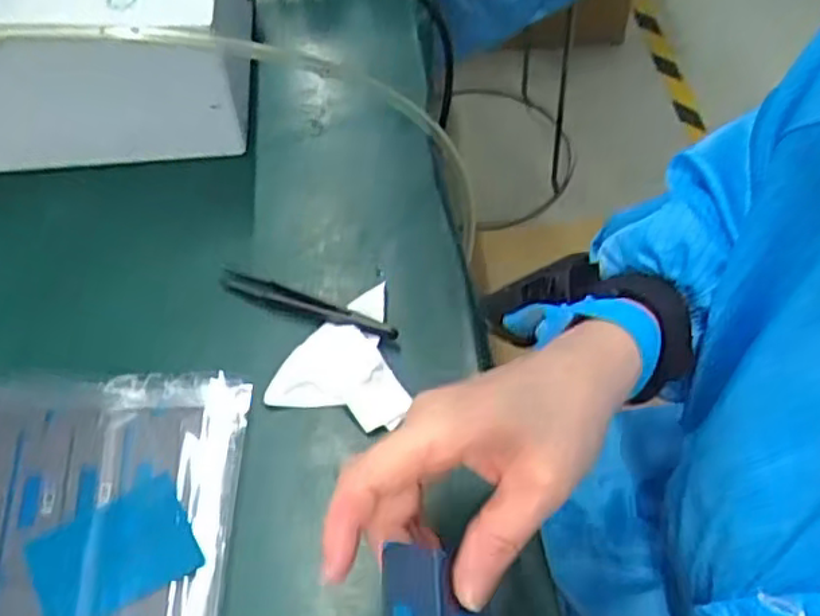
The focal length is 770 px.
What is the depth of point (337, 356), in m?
0.411
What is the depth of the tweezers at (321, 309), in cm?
43.5
